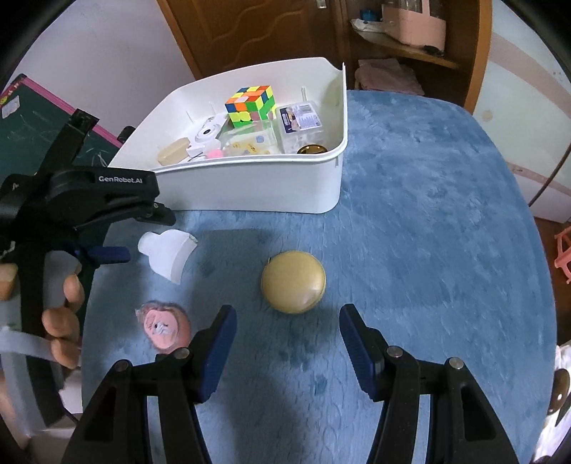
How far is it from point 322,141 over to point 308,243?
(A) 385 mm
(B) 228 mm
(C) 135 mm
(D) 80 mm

(C)

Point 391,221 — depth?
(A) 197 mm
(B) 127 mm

(A)

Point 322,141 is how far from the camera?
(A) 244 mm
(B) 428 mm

(A)

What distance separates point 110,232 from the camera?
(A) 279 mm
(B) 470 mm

(A)

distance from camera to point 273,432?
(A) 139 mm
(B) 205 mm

(A)

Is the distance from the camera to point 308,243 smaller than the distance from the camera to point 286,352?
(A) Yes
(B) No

(B)

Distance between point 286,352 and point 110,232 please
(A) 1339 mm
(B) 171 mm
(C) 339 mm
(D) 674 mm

(C)

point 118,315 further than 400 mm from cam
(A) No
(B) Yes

(A)

